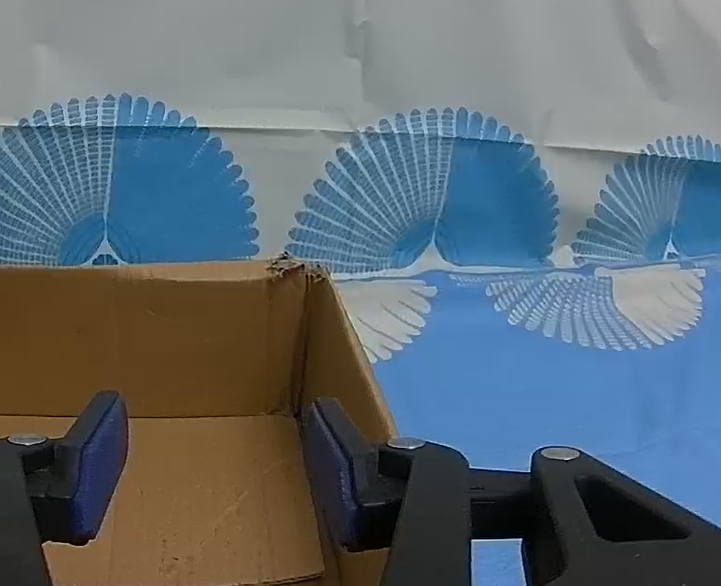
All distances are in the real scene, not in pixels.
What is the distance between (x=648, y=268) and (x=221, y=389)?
48.9 centimetres

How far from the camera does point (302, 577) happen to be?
0.310 metres

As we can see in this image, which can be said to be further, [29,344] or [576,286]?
[576,286]

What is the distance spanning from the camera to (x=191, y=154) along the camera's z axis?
569mm

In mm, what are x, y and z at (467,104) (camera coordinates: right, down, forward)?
(102, -169, 622)

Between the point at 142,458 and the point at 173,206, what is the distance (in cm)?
27.0

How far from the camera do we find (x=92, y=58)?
52.4 cm

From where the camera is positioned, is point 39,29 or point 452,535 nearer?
point 452,535

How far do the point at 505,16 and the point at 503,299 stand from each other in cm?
26.1

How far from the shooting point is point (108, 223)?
567mm

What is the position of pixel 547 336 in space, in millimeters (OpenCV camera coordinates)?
(157, 37, 568)

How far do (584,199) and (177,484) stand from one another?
495 mm

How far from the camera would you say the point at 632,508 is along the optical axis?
0.082 metres

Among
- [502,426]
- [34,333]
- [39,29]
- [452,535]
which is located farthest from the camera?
[39,29]

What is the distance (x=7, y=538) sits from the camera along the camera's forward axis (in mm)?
66

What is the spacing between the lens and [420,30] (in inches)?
23.40

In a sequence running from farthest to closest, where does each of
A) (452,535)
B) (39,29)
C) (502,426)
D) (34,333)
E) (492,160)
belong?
(492,160), (39,29), (502,426), (34,333), (452,535)

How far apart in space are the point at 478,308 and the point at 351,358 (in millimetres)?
306

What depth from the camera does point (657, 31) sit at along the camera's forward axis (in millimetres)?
657

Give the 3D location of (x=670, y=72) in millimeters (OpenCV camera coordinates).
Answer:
(342, -225, 672)

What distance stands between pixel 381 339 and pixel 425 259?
0.440 ft

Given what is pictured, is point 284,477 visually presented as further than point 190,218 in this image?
No

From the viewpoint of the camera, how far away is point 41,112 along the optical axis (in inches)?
20.44
